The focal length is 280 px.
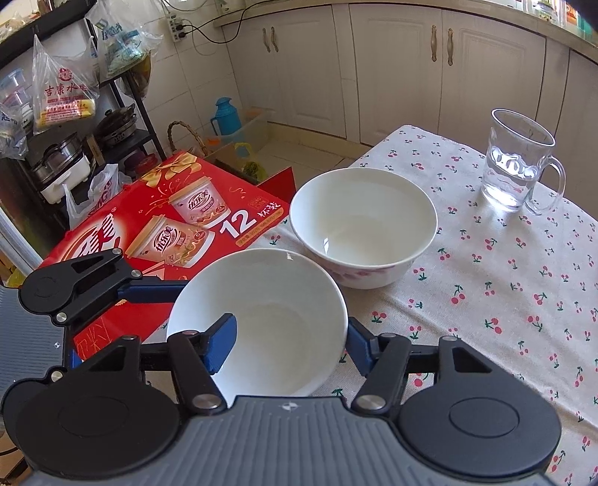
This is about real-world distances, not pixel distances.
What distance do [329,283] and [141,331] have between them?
21.4 cm

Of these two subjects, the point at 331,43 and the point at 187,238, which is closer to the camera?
the point at 187,238

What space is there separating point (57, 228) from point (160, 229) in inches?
39.94

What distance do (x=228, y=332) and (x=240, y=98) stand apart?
1790 mm

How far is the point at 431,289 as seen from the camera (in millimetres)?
205

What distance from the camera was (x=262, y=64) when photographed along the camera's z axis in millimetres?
1242

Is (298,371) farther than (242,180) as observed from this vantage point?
No

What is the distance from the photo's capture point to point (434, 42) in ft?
2.12

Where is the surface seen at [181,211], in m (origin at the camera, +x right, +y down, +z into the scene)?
(-0.153, -0.064, 0.370)

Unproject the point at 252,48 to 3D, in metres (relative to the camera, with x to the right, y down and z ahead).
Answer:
(-0.203, -1.131, 1.188)

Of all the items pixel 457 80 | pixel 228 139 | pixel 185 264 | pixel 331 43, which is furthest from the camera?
pixel 228 139

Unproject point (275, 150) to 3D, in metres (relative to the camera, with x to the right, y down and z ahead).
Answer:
(-0.080, -0.608, 1.512)

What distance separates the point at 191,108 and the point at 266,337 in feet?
5.24

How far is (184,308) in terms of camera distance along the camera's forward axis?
0.16 metres

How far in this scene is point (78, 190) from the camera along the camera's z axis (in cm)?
82.2

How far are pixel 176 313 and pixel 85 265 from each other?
0.08 meters

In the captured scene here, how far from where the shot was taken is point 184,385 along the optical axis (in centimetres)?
6.2

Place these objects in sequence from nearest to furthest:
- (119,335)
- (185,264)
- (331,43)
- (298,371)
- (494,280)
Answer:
(298,371) < (494,280) < (119,335) < (185,264) < (331,43)

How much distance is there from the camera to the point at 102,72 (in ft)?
2.20

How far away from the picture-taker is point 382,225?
0.777ft

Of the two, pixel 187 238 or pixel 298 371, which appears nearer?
pixel 298 371

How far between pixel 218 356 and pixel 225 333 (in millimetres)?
14

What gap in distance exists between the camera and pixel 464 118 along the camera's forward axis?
2.556 feet
